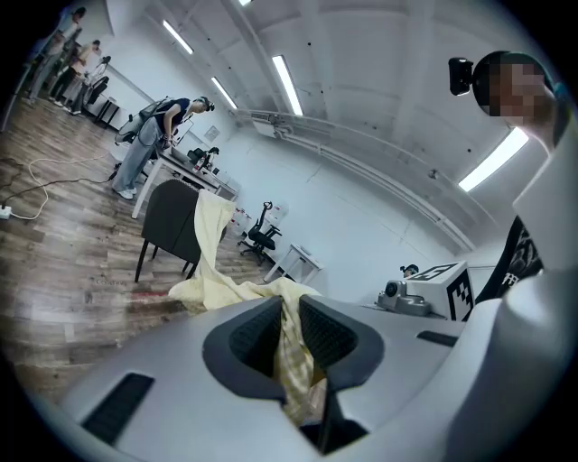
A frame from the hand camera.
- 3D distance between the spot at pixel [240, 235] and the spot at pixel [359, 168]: 115.9 in.
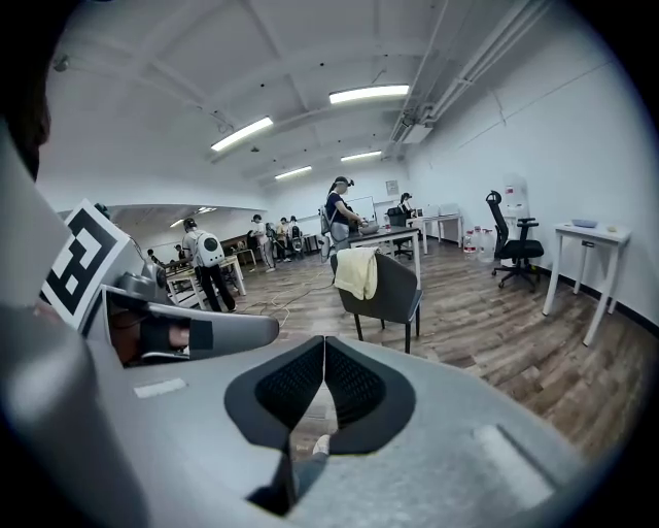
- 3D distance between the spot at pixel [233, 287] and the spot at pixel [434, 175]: 214.5 in.
